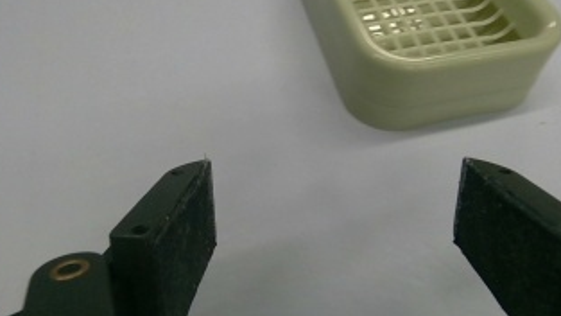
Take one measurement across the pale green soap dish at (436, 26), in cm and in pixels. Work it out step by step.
Actual size ≈ 9.4 cm
Edge pixels: (319, 38), (560, 38)
Size in pixels = 560 − 319 = 241 px
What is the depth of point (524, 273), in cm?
7.4
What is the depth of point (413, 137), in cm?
15.8
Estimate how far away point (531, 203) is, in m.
0.07
